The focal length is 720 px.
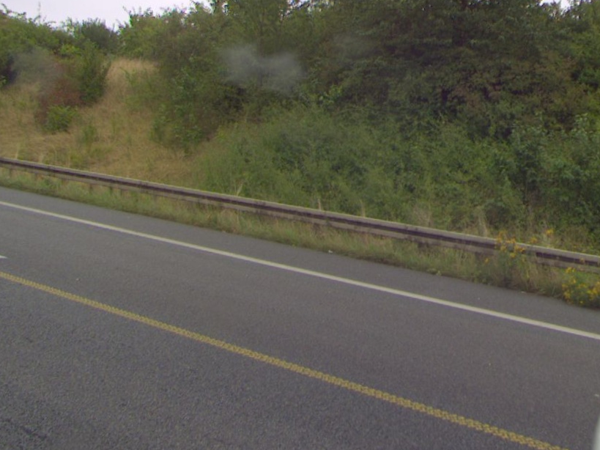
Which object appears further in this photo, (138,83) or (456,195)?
(138,83)

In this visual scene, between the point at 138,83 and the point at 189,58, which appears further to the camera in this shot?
the point at 138,83

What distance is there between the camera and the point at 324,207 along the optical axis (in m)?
18.9

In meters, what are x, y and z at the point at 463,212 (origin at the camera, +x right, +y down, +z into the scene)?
(4.09, -0.30, 17.75)

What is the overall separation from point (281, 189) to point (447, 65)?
6.89 m

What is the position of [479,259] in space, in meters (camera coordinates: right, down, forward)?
(3.38, 0.64, 13.32)

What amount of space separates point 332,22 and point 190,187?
22.6 ft

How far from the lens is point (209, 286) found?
29.5 feet

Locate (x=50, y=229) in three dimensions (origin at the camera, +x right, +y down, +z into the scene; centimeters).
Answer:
(-417, 6, 1301)

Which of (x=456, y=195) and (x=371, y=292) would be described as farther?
(x=456, y=195)

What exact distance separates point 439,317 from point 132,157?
1994 cm

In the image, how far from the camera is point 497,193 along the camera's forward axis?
17909 millimetres

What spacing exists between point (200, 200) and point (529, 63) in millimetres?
10052

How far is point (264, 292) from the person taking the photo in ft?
29.7

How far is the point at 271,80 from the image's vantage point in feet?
89.5

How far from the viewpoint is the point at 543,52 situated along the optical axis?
19.8 meters

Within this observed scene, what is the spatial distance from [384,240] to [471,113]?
21.0 feet

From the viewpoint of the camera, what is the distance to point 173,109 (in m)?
29.3

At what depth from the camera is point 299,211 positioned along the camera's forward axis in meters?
16.0

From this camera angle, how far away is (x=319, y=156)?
68.9 ft

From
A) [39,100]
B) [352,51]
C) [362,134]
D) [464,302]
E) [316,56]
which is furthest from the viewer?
[39,100]

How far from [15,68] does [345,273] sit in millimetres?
31811

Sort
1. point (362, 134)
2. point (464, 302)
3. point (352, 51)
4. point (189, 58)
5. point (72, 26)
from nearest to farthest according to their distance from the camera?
1. point (464, 302)
2. point (362, 134)
3. point (352, 51)
4. point (189, 58)
5. point (72, 26)
